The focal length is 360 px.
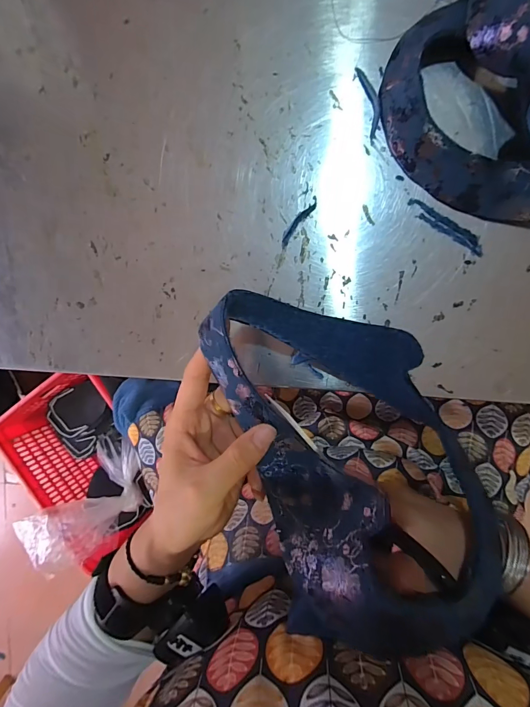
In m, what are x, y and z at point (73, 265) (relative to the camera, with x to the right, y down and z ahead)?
(-0.171, -0.079, 0.324)

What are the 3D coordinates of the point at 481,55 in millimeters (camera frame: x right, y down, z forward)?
(155, -213, 259)

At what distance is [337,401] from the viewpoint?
52.8 centimetres

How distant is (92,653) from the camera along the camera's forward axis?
0.860ft

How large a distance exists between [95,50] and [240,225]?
0.195 meters

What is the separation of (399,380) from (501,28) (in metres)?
0.245

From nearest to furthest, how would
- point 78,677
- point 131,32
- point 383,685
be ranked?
point 383,685 → point 78,677 → point 131,32

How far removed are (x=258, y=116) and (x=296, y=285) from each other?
139 mm

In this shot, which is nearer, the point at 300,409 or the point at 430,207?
the point at 430,207

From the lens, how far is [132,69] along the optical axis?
30.6 centimetres

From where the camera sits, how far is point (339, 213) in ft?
0.961

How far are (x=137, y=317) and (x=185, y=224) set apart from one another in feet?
0.299

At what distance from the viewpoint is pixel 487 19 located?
0.247 m

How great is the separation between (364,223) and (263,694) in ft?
1.046

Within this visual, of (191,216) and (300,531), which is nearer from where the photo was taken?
(300,531)

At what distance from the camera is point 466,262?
28.5cm

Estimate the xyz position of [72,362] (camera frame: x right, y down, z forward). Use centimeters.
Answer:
(-17.7, 0.8, 33.2)

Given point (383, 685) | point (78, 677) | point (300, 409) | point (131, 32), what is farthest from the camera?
point (300, 409)

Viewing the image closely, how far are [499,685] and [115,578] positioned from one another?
25.0 cm

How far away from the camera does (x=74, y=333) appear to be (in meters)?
0.329

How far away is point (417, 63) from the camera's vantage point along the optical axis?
258mm

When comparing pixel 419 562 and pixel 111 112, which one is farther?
pixel 111 112

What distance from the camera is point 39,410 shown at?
1118 millimetres
